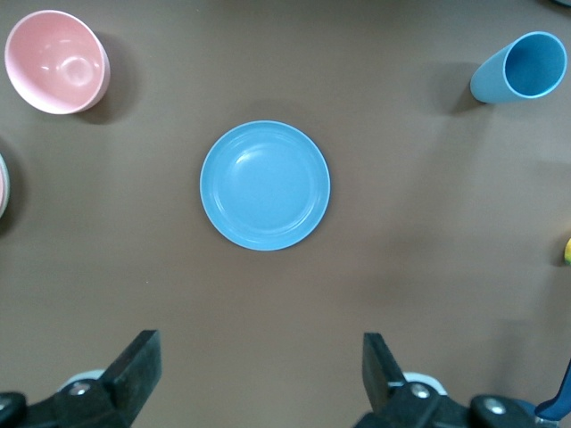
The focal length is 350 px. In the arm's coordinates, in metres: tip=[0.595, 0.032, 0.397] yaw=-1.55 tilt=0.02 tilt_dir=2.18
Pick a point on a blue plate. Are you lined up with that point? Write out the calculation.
Blue plate: at (264, 176)
Where the gripper would land: (281, 222)
Offset right in the image: about -0.026 m
Offset up in the image: about 0.074 m
Image right, in the arm's axes = (cos(yaw), sin(yaw)) = (cos(-1.55), sin(-1.55)) = (0.021, -1.000)
Image up, in the arm's axes = (-sin(yaw), cos(yaw)) = (1.000, 0.021)
Move = offset right * image right + offset up * image up = -0.026 * (0.021, -1.000) + 0.074 * (1.000, 0.021) = (0.073, 0.028) m
Target = tip + move = (0.595, 0.032) + (0.073, 0.028) = (0.668, 0.060) m
Length of the move = sqrt(0.073^2 + 0.028^2) = 0.078 m
Lined up (within 0.02 m)? 0.078 >= 0.02, so no
